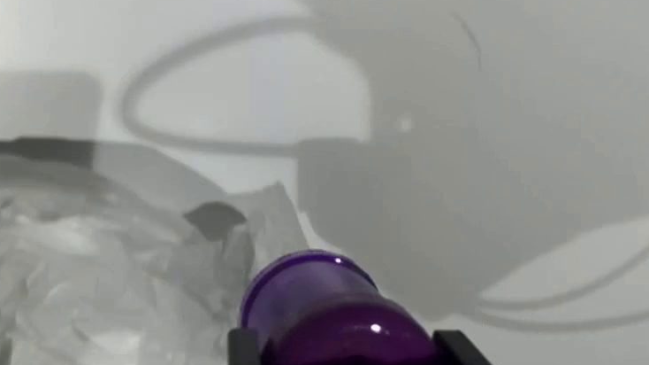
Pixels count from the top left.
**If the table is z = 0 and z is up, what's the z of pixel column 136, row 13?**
0 millimeters

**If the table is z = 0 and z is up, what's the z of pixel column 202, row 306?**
66 millimeters

